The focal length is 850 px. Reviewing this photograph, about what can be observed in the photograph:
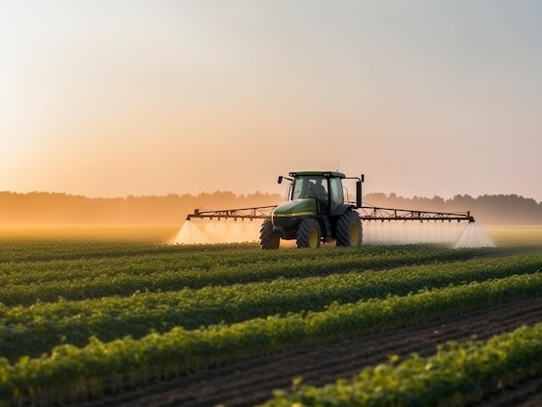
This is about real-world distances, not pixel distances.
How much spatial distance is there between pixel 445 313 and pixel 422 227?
24544 mm

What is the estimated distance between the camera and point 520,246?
1806 inches

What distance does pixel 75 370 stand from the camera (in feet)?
35.2

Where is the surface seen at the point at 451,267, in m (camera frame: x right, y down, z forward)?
(5.35, 1.90, 25.03)

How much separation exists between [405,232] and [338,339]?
1110 inches

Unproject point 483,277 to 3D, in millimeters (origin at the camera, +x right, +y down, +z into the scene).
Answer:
(6122, 2140, 24418)

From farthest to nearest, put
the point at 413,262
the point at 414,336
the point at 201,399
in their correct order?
the point at 413,262, the point at 414,336, the point at 201,399

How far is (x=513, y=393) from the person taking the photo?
10725 mm

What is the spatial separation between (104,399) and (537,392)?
5478 mm

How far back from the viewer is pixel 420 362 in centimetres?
972

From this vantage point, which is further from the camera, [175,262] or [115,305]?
[175,262]

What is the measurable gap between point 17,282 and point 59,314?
27.2 feet

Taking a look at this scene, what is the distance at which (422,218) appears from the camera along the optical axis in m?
40.5

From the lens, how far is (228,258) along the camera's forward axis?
29759 millimetres

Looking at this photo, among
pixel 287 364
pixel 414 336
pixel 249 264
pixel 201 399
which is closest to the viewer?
pixel 201 399

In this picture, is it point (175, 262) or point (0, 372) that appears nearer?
point (0, 372)

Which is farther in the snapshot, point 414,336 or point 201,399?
point 414,336

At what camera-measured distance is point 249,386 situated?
35.7ft

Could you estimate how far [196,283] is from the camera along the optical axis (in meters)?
23.8

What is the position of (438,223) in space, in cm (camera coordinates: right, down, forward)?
(807, 99, 4083)

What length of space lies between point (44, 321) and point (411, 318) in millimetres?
6869

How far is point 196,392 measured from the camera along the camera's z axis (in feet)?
34.7

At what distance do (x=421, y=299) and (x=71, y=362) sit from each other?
8.40 meters
